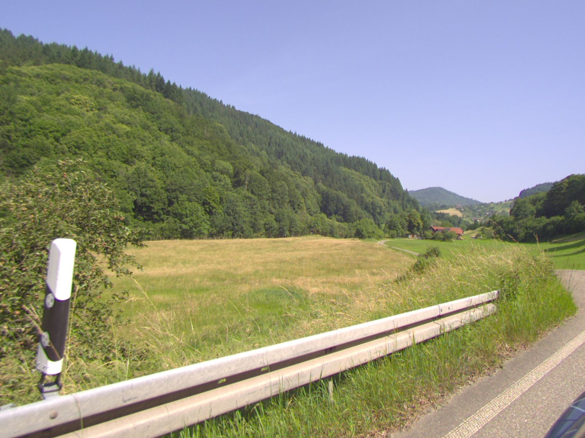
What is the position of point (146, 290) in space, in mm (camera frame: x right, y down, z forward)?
(-15261, 7183, 39097)

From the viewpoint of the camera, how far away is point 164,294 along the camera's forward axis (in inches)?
1515

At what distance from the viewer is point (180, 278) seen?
46.5 meters

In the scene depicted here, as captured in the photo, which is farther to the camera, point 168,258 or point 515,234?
point 168,258

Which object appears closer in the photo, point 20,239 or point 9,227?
point 20,239

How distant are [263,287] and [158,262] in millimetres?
26266

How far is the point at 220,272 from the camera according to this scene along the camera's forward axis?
5236cm

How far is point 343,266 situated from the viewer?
233 ft

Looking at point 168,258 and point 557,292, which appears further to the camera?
point 168,258

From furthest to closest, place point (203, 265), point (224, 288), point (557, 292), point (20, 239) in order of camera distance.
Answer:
1. point (203, 265)
2. point (224, 288)
3. point (557, 292)
4. point (20, 239)

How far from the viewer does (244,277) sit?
50.2m

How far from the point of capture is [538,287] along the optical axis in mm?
6596

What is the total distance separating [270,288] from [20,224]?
41.4 meters

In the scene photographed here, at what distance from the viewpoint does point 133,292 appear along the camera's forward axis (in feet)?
124

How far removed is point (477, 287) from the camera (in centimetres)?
771

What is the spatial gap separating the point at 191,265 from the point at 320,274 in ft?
69.4

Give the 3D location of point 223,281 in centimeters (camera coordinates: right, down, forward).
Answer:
(-867, 753, 4755)

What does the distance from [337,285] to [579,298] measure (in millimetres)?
41404

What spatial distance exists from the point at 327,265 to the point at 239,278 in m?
23.7

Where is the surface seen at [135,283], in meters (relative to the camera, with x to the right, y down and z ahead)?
(-17.55, 6.94, 41.72)

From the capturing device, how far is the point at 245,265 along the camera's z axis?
5985 centimetres

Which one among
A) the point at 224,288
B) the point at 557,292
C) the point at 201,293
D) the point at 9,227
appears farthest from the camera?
the point at 224,288

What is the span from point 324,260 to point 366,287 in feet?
92.0
